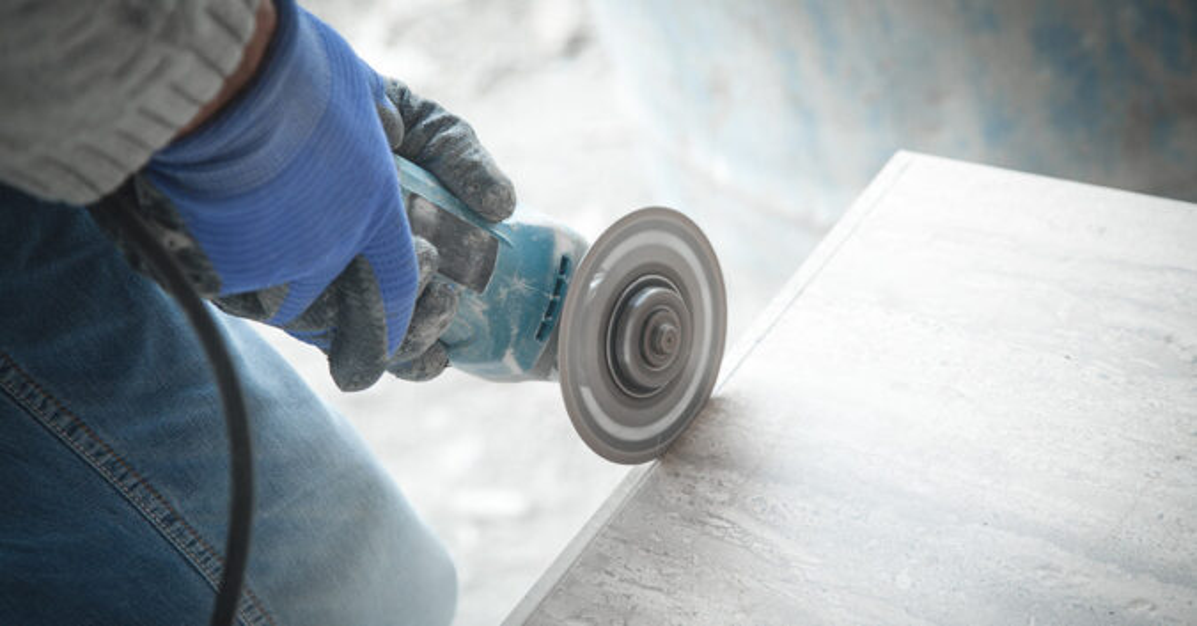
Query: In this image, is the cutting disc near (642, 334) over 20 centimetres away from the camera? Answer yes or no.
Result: Yes
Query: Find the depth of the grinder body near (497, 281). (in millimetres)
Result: About 589 millimetres
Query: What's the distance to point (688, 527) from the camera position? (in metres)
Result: About 0.550 metres
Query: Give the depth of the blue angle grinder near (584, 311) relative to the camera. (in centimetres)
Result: About 55.4 centimetres
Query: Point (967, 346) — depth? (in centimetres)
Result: About 60.3 centimetres
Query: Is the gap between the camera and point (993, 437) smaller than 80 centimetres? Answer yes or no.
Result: Yes
